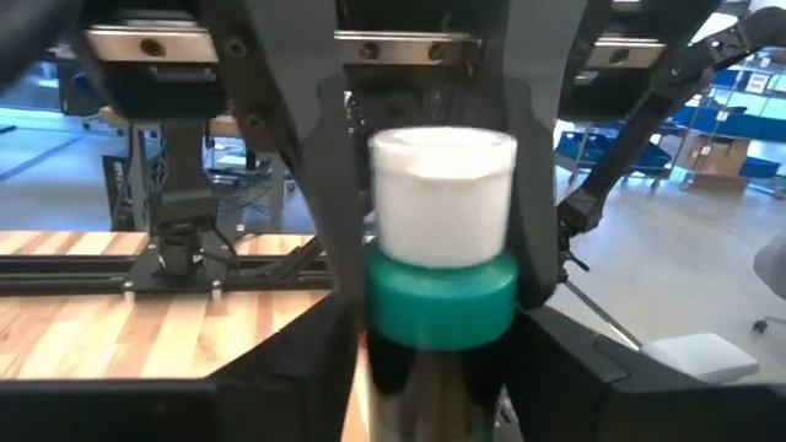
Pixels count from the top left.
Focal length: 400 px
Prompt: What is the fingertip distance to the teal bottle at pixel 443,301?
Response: The gap from the gripper tips to the teal bottle at pixel 443,301 is around 3.5 centimetres.

